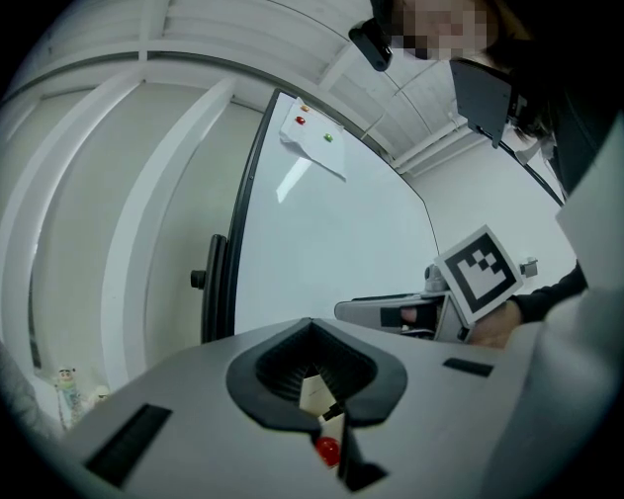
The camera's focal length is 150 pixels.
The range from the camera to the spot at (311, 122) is 387 mm.
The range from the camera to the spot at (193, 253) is 561 mm.
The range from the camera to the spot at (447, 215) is 1439 mm.
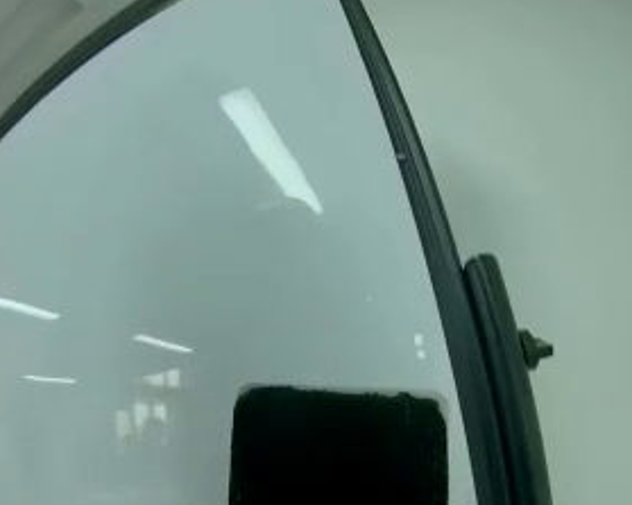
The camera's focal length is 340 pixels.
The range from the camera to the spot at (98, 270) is 315 mm.
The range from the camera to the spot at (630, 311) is 426 mm.
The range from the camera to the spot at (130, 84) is 446 mm.
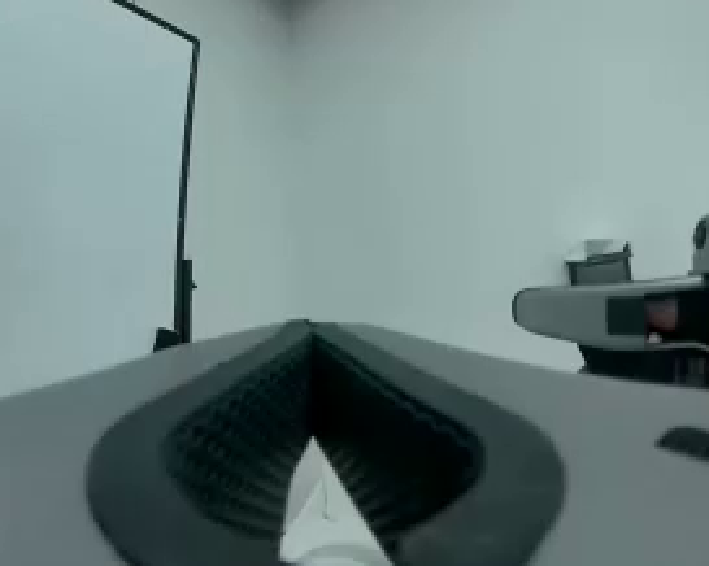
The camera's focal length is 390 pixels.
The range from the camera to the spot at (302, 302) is 1704 mm.
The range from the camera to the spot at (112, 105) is 668 mm.
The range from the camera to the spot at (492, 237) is 1336 mm.
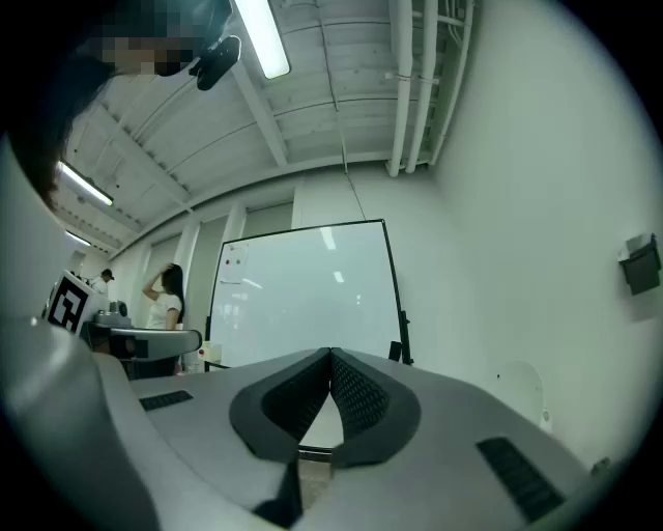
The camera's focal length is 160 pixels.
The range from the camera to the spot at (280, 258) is 979 mm.
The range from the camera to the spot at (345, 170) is 1647 mm.
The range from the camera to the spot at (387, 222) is 1370 mm.
